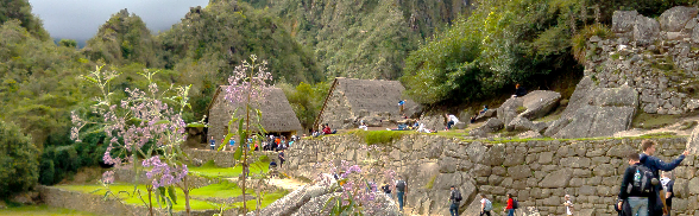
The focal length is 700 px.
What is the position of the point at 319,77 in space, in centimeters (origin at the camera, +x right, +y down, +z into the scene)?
(-343, -334, 7776)

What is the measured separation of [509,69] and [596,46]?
2890mm

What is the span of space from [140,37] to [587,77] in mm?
53370

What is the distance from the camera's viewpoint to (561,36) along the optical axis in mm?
19250

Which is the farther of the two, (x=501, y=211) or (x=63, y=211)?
(x=63, y=211)

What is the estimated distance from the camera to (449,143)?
1638 cm

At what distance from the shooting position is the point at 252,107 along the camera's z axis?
341 cm

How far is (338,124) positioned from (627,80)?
50.0 feet

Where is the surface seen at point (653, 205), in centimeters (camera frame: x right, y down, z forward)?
(357, 116, 879)

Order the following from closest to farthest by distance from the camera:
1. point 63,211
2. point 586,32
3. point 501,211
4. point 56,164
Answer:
point 501,211, point 586,32, point 63,211, point 56,164

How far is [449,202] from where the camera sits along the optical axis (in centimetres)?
1582

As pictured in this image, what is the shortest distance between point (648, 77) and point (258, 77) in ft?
50.2

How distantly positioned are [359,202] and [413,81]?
73.4 ft

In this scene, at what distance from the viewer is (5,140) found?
3022 centimetres

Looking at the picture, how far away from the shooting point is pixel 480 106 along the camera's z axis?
22.0 m

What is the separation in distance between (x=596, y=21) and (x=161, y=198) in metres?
17.4

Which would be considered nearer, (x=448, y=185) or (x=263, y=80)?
(x=263, y=80)

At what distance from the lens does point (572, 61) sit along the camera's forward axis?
1963cm

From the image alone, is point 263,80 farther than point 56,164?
No

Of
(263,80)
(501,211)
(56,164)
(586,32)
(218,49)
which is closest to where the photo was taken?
(263,80)

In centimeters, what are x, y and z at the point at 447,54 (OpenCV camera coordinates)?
(314, -175, 2338)

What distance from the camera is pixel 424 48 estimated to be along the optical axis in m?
27.1

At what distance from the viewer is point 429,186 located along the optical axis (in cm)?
1651
